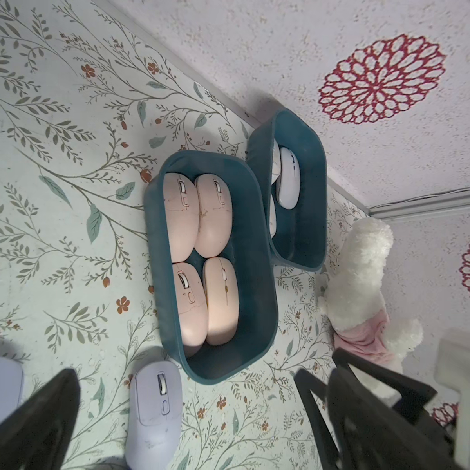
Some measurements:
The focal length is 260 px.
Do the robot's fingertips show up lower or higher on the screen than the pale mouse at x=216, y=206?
Lower
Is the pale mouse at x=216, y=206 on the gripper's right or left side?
Right
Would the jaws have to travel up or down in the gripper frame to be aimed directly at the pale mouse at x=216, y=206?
Down
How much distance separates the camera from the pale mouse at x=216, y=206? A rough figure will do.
364mm
